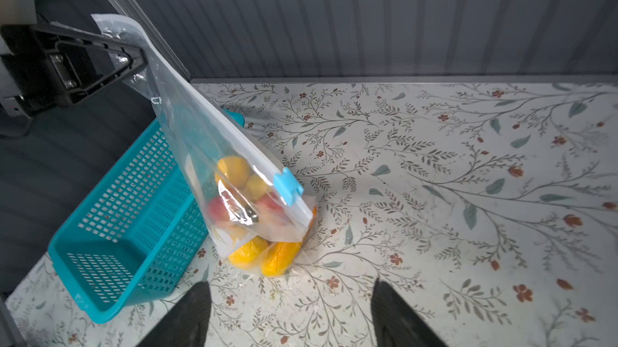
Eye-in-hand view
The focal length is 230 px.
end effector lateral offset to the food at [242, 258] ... left: 0.06 metres
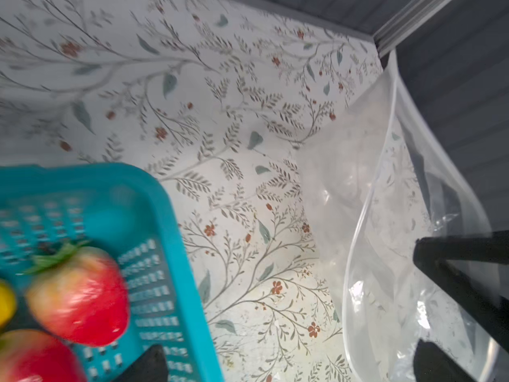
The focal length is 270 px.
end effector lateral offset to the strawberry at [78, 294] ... left: 0.15 metres
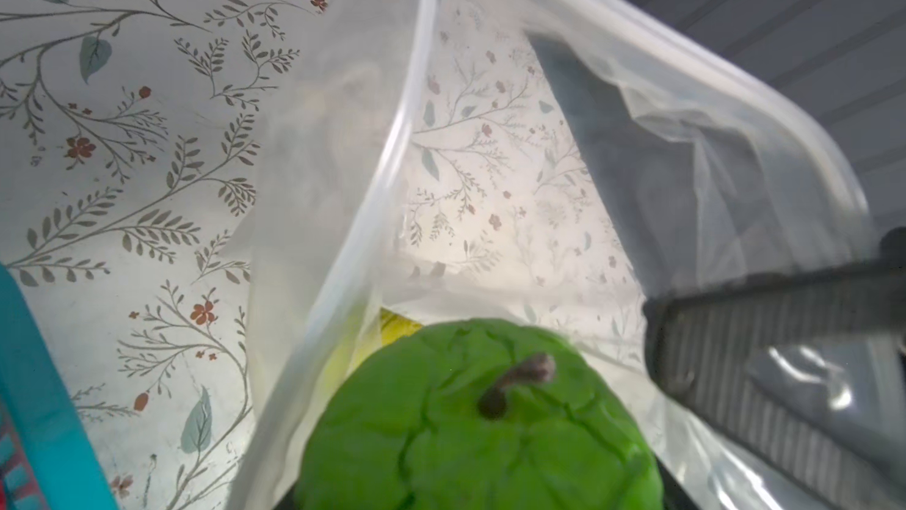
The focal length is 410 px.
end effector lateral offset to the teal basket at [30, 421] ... left: 0.14 metres
